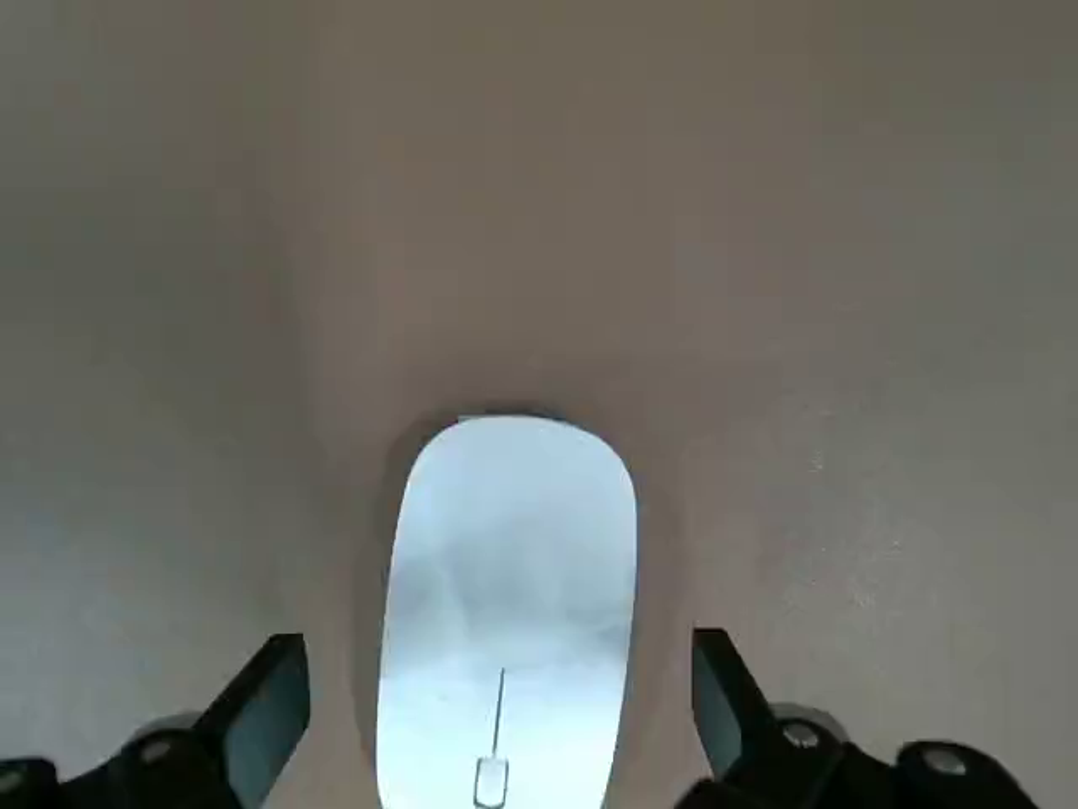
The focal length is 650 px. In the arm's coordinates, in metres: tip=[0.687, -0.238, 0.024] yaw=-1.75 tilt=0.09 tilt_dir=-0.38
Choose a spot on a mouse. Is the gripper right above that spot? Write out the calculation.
Mouse: pixel (502, 609)
Going straight down, the gripper lands at: (505, 635)
Offset right in the picture ≈ 0.000 m
Offset up in the picture ≈ 0.007 m
Picture right, in the arm's axes = (cos(yaw), sin(yaw)) = (cos(-1.75), sin(-1.75)) = (-0.178, -0.984)
Picture up, in the arm's axes = (-sin(yaw), cos(yaw)) = (0.984, -0.178)
Move = offset right * picture right + offset up * picture up = 0.000 * (-0.178, -0.984) + 0.007 * (0.984, -0.178) = (0.007, -0.001) m
Target = tip + move = (0.687, -0.238) + (0.007, -0.001) = (0.694, -0.239) m
Distance to move = sqrt(0.007^2 + (-0.001)^2) = 0.007 m
Lined up (within 0.02 m)? 0.007 < 0.02, so yes
